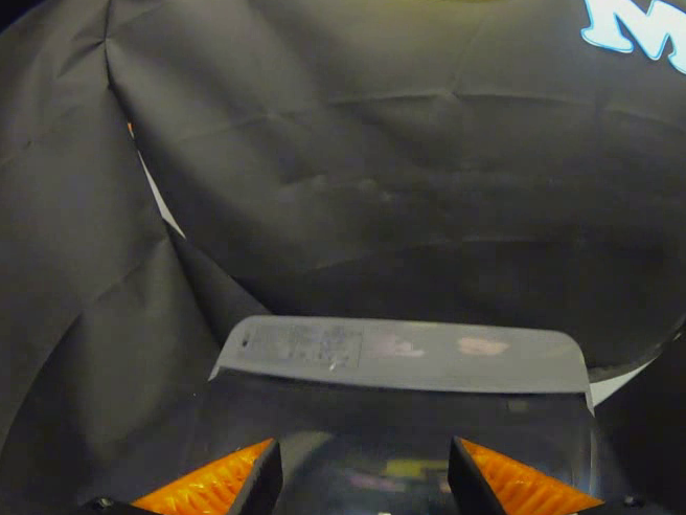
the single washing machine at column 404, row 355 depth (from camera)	0.301 m
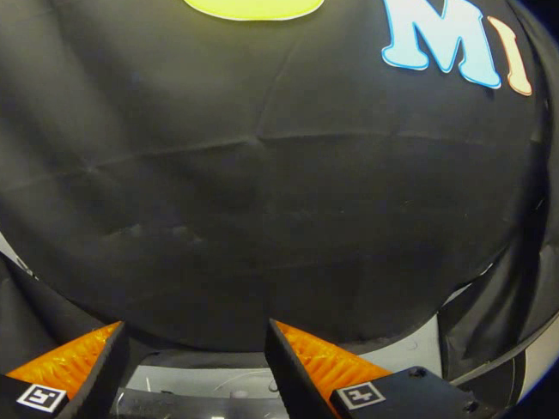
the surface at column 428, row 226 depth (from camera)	0.734 m
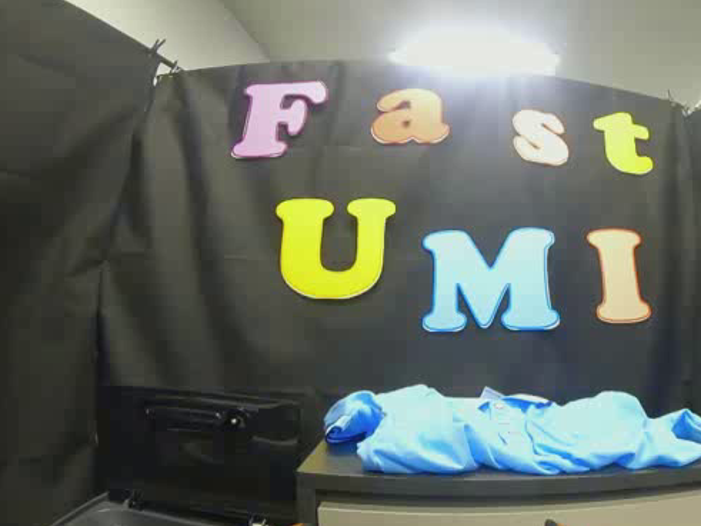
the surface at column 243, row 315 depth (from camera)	1.218 m
